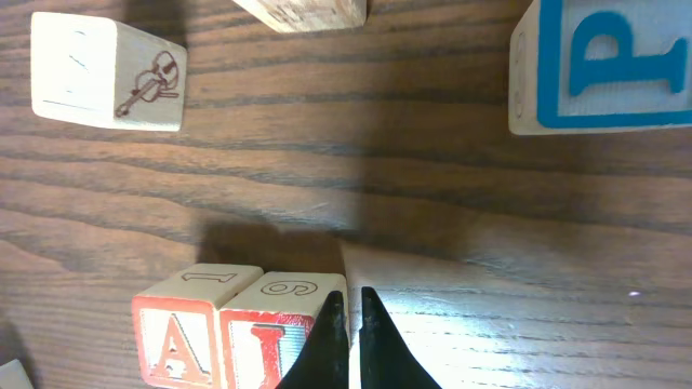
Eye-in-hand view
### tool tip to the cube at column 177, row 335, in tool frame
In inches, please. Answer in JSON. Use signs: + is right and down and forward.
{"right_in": -1.9, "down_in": 0.4, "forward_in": 0.1}

